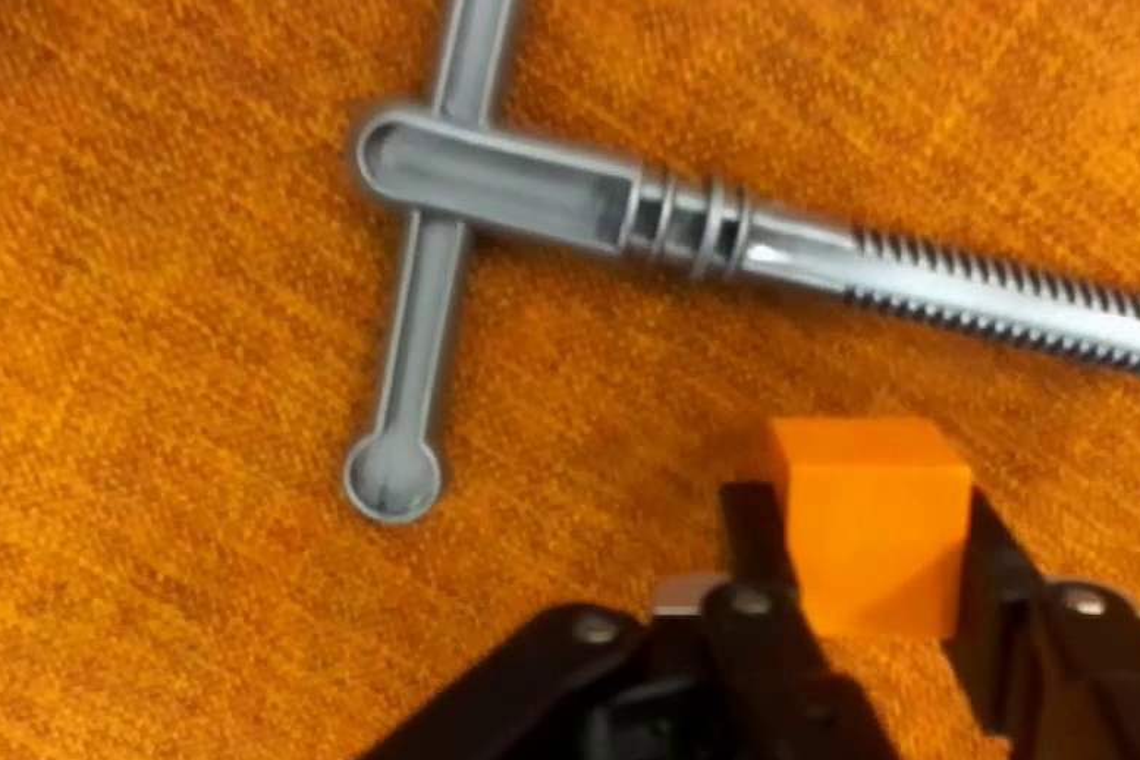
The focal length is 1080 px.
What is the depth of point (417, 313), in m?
0.162
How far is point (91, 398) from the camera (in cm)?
17.0
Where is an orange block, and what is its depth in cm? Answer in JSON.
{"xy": [872, 476], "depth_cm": 14.8}
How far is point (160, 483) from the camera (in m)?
0.174
